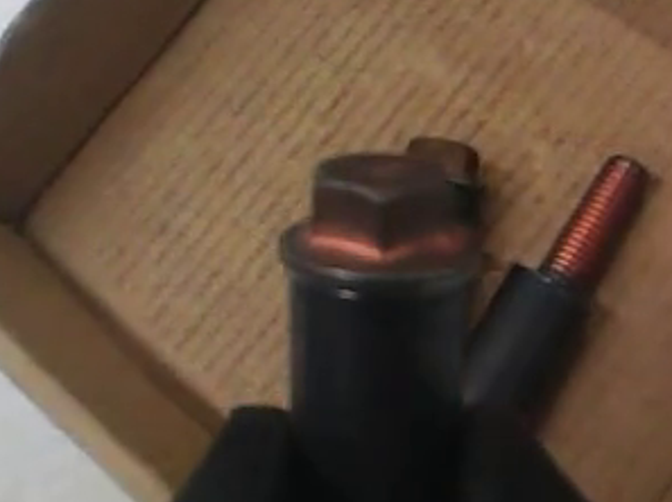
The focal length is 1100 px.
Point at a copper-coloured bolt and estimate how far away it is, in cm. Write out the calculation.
Pixel: (607, 211)
Opposite edges: (566, 279), (633, 162)
Apparent size = √((633 − 566)² + (279 − 162)²) = 135 px
Physical size ≈ 2.8 cm
Depth = focal length × physical size ÷ apparent size = 1100 × 2.8 ÷ 135 = 22.8 cm
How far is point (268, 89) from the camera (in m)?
0.25
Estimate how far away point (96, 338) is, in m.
0.23
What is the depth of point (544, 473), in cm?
9.9
